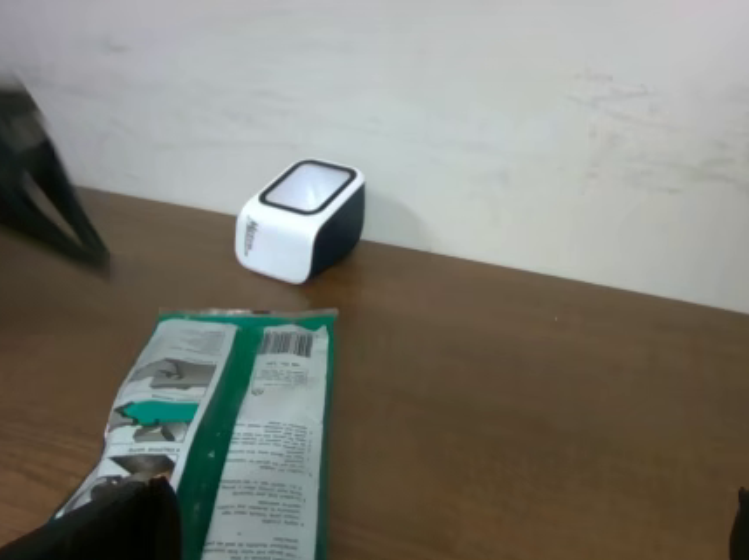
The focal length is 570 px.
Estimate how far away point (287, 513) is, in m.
0.285
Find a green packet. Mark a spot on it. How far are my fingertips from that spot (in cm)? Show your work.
Where the fingertips would meet: pixel (439, 519), depth ≈ 9.5 cm
Green packet: pixel (219, 419), depth ≈ 33.4 cm
Ahead = object depth - fingertip depth = 33.4 - 9.5 = 23.9 cm
Right of the fingertips ≈ -13.0 cm
Down from the fingertips ≈ 2.9 cm
Straight-line distance = sqrt(ahead^2 + right^2 + down^2) = sqrt(23.9^2 + (-13.0)^2 + 2.9^2) = 27.4 cm
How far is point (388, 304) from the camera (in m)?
0.529
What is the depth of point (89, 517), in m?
0.079
